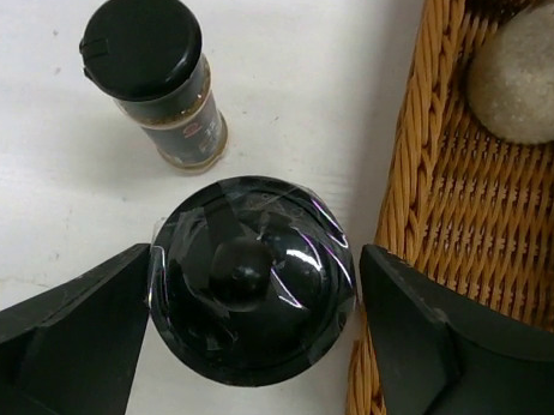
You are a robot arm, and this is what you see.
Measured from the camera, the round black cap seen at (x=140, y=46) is 156 millimeters away.
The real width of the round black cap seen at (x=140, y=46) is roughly 40 millimeters.
